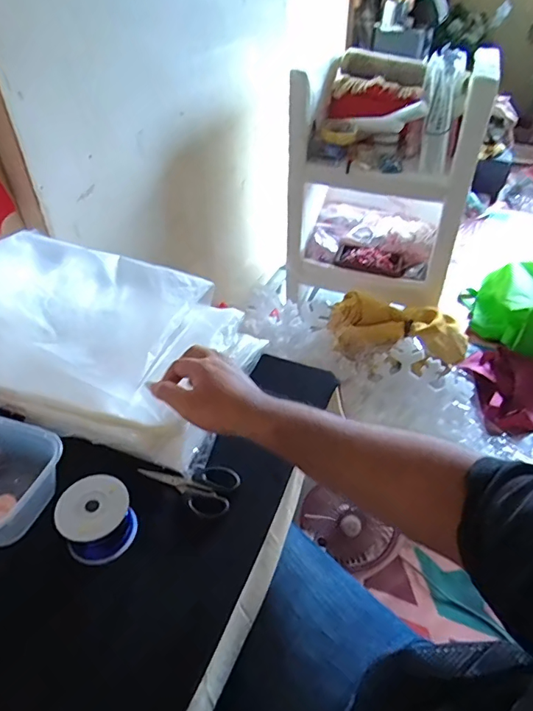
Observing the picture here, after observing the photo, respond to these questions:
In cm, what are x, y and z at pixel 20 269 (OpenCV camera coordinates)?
(-33.2, -11.6, 63.9)

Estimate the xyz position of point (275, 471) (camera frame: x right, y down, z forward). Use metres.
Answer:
(0.010, 0.129, 0.525)

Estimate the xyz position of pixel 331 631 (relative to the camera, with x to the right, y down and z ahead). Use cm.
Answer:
(6.7, 28.3, 48.6)

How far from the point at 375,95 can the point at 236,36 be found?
40.2cm

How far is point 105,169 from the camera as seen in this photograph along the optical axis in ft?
2.80

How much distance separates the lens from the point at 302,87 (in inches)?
46.15

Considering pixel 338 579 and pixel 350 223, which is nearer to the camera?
pixel 338 579

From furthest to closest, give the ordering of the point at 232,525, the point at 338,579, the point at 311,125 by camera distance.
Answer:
the point at 311,125
the point at 338,579
the point at 232,525

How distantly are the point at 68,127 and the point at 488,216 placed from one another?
2.17 metres

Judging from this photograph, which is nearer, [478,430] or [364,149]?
[478,430]

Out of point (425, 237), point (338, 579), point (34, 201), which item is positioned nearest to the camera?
point (338, 579)

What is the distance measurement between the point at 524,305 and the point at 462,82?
0.67 metres

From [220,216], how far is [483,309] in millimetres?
929

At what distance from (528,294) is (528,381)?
0.33m

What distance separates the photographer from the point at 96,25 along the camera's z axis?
746mm

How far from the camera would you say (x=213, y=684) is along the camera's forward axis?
457 millimetres

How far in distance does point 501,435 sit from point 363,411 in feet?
1.18

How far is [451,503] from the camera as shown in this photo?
0.39 metres

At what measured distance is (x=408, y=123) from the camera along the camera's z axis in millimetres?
1238

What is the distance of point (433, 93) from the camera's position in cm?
127.9

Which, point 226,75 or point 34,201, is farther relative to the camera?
point 226,75

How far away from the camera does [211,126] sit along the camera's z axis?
1297mm

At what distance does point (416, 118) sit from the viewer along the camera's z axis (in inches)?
48.34
